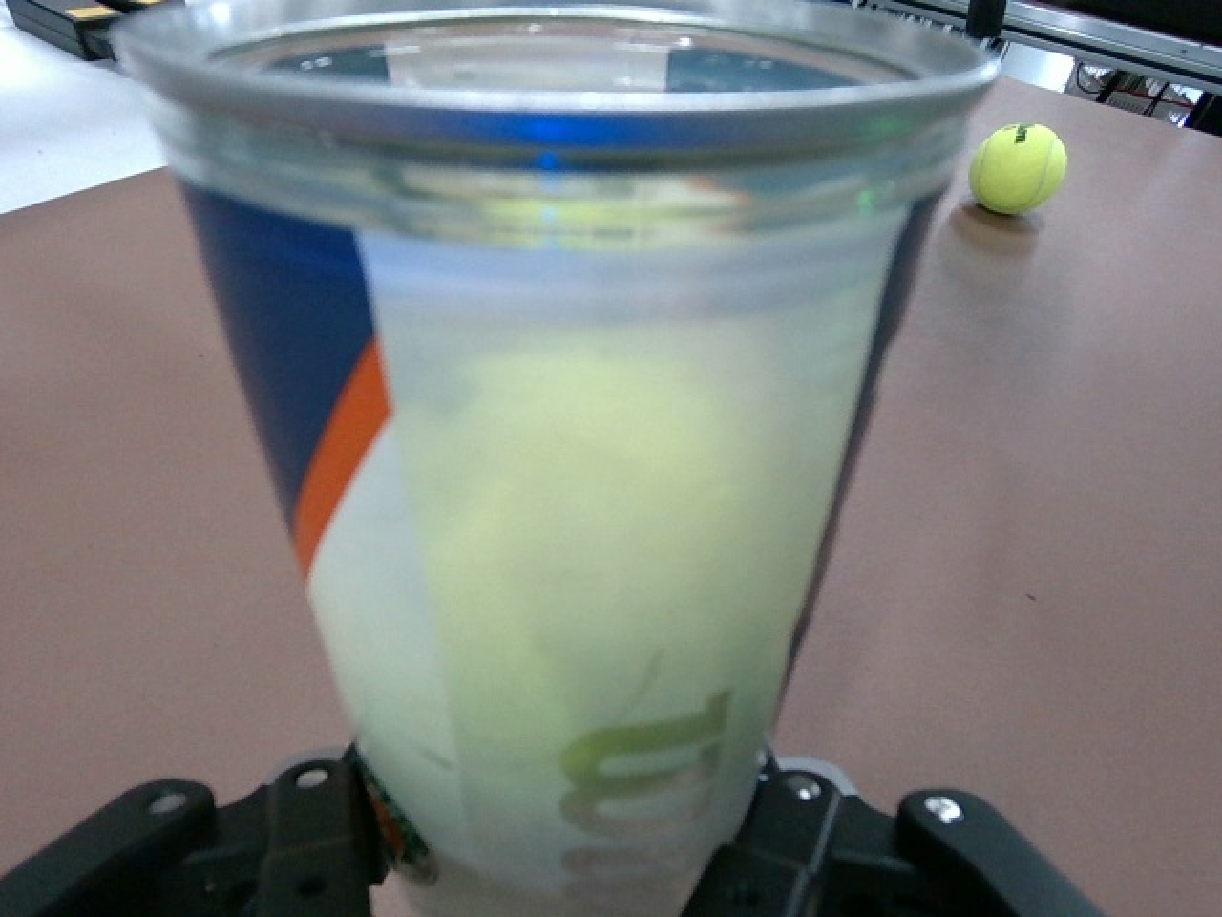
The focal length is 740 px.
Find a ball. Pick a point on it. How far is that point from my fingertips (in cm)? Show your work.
Where the fingertips would meet: pixel (570, 746), depth ~ 16.4 cm
Ball: pixel (1020, 163), depth ~ 55.1 cm
Ahead = object depth - fingertip depth = 55.1 - 16.4 = 38.7 cm
Right of the fingertips ~ 31.3 cm
Down from the fingertips ~ -29.0 cm
Distance = sqrt(ahead**2 + right**2 + down**2) = sqrt(38.7**2 + 31.3**2 + (-29.0)**2) = 57.6 cm
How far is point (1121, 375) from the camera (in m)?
0.44
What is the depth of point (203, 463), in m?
0.30
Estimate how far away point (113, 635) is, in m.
0.24
